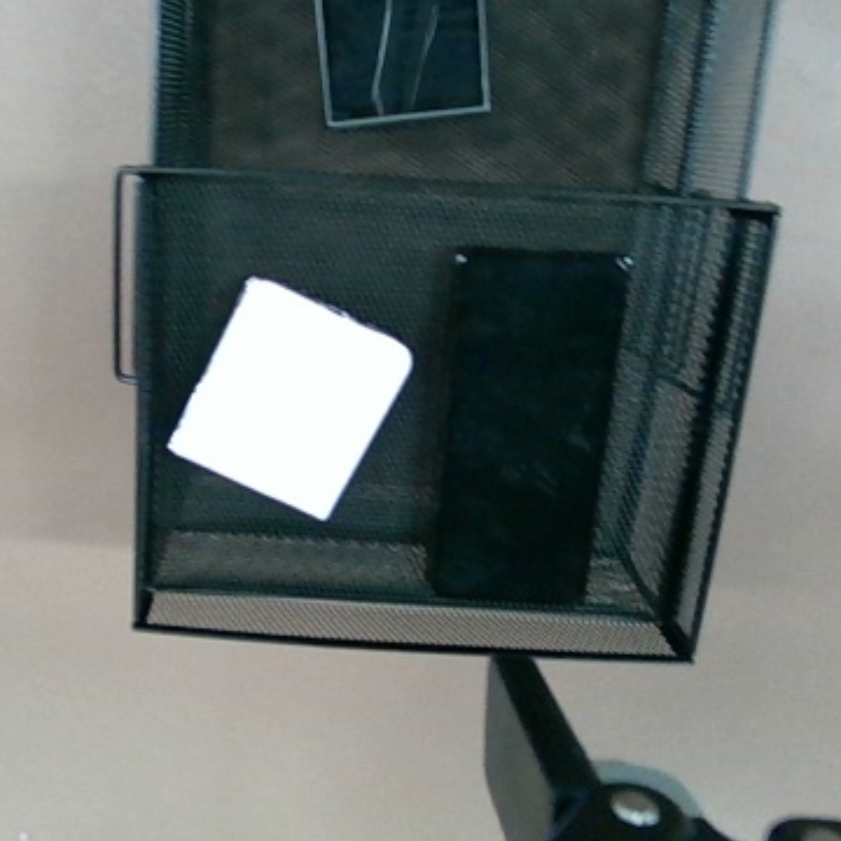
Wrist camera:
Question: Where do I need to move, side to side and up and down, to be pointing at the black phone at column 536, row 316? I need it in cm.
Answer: 11.3 to the right; 4.9 up

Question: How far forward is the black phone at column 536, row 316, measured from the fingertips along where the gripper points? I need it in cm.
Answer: 21.0

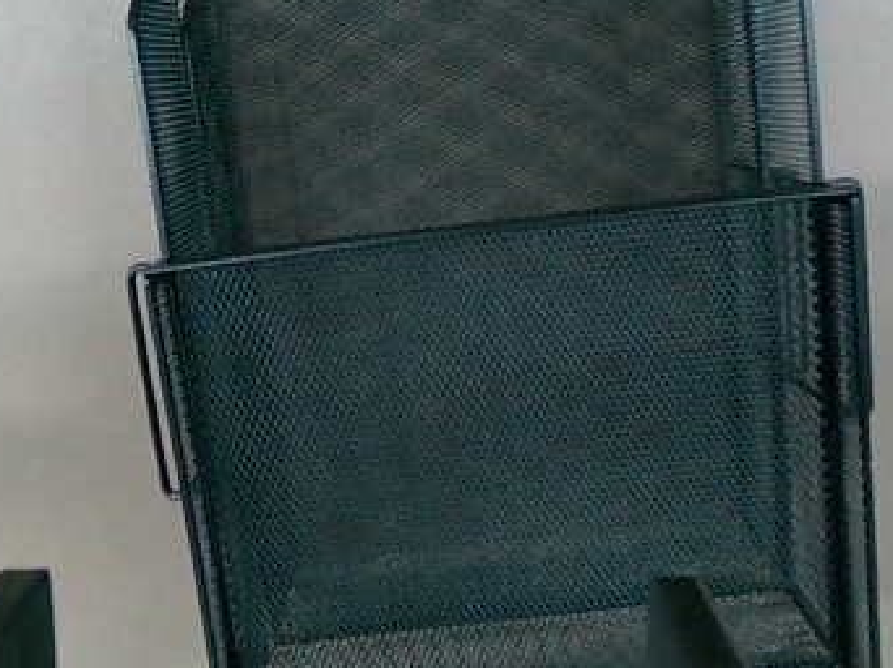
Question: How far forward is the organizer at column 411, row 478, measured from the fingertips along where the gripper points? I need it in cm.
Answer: 32.3

